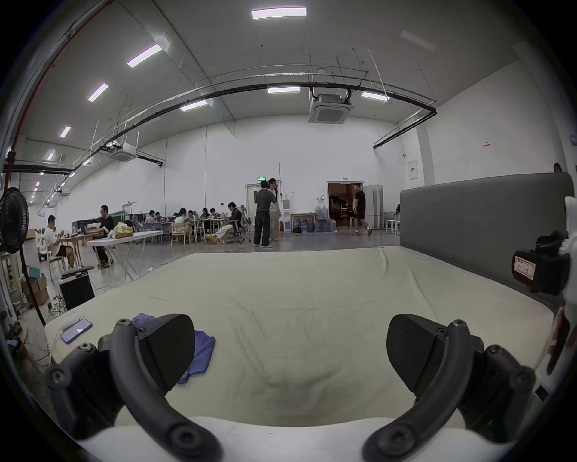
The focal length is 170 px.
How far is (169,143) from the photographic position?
6.67m

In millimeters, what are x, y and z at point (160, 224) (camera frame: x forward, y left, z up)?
(4900, 4468, 249)

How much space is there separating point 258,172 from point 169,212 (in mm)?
4791

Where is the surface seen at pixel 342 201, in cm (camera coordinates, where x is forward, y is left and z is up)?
(764.5, -250.8, 142.7)

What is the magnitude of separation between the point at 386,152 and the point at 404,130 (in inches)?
91.44

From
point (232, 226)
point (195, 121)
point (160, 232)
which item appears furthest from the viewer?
point (195, 121)

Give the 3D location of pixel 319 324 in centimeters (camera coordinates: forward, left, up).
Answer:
(46.3, -9.1, -28.1)

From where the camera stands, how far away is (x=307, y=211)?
7108mm

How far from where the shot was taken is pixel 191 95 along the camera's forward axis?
13.192 ft

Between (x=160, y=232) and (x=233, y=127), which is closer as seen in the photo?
(x=160, y=232)

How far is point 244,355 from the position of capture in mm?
341

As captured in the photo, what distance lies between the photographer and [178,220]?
457.3 centimetres

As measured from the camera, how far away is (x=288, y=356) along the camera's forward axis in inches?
13.42

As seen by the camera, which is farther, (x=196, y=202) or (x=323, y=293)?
(x=196, y=202)

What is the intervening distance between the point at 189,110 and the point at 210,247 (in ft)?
18.99

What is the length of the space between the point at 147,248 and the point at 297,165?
6459 millimetres

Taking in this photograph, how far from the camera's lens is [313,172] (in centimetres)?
691.7

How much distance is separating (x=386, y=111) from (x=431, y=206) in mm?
7778

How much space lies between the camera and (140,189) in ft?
22.65

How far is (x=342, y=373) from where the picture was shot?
0.892 ft

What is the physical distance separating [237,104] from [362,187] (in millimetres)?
6359

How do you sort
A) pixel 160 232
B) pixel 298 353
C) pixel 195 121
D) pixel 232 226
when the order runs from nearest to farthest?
1. pixel 298 353
2. pixel 160 232
3. pixel 232 226
4. pixel 195 121
